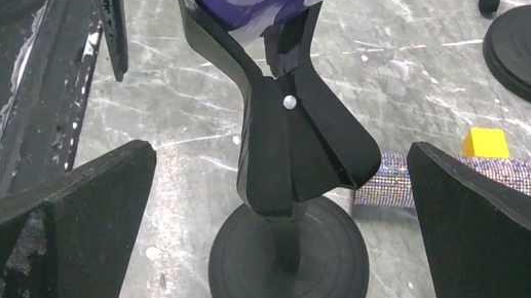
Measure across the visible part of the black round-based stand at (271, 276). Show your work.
Actual size ≈ 10.9 cm
Edge pixels: (209, 283), (369, 266)
Size in pixels = √((369 − 209)² + (283 − 266)²) = 161 px
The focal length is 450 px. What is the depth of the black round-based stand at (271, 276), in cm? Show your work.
Distance = focal length × actual size / size in pixels = 450 × 10.9 / 161 = 30.5 cm
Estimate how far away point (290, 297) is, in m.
0.294
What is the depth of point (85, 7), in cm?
46.8
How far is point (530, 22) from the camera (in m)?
0.418
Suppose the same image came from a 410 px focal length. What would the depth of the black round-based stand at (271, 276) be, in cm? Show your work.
Distance = focal length × actual size / size in pixels = 410 × 10.9 / 161 = 27.8 cm
